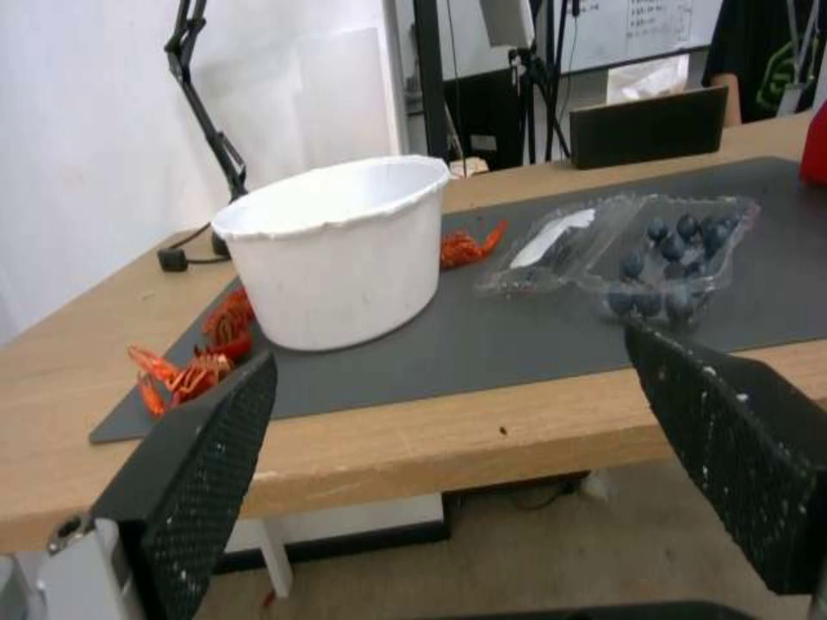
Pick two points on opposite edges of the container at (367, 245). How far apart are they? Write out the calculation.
Real size ≈ 17.5 cm
Edges: (246, 286), (440, 221)
Apparent size = √((440 − 246)² + (286 − 221)²) = 205 px
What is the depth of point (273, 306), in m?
0.356
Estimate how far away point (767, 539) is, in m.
0.074
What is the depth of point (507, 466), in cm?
25.1
